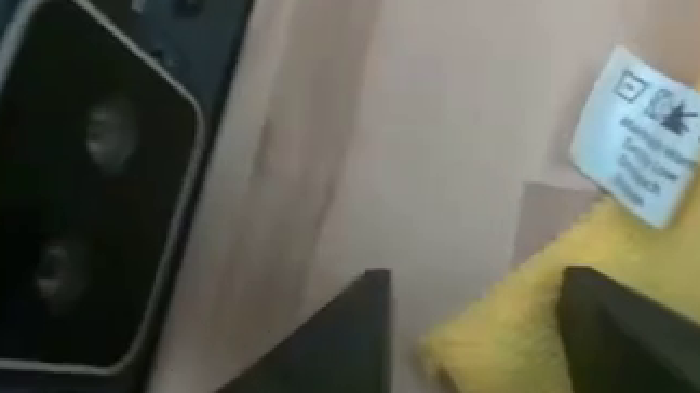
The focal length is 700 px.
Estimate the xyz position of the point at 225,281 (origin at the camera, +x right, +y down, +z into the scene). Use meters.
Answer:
(-0.018, 0.013, 0.109)

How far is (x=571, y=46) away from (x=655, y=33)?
0.013 metres

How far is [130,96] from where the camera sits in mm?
86

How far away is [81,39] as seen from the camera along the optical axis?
0.076 metres

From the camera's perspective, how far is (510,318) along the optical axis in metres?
0.098

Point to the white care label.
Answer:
(649, 134)

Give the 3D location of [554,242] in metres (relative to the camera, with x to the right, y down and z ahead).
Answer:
(0.030, 0.007, 0.100)

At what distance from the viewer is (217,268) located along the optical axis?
0.109m

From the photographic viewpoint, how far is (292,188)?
110 mm

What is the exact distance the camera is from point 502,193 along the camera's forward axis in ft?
0.336

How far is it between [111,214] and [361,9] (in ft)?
0.174

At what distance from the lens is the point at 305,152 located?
0.365 feet

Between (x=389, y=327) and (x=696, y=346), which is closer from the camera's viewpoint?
(x=696, y=346)

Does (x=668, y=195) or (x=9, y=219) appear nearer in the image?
(x=9, y=219)

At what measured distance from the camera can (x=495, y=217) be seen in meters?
0.102

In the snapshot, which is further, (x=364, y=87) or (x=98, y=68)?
(x=364, y=87)

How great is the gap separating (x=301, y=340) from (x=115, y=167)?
1.19 inches

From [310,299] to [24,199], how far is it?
1.79 inches
